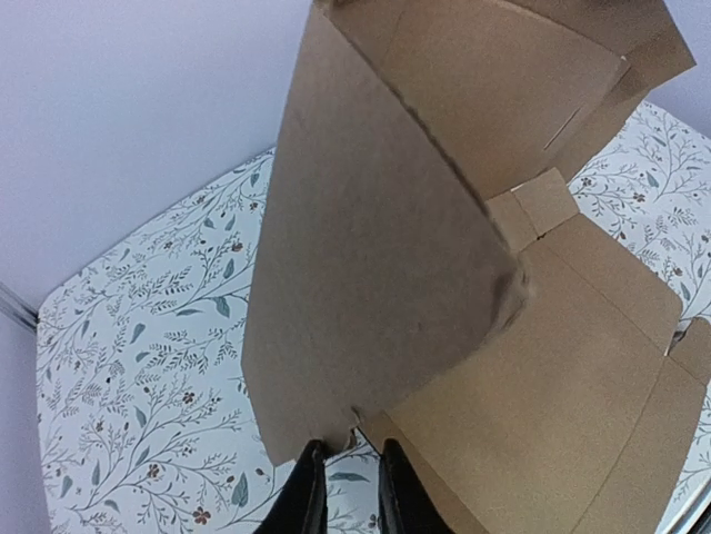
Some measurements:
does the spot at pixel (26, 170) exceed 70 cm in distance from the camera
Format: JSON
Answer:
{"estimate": false}
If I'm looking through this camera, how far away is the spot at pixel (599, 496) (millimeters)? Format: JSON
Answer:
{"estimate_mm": 205}
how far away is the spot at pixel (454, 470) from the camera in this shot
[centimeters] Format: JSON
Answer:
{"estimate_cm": 24}
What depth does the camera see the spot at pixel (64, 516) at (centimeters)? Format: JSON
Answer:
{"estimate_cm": 29}
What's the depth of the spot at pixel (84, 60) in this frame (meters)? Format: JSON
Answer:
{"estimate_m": 0.36}
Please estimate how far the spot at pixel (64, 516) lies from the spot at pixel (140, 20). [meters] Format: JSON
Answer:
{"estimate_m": 0.62}
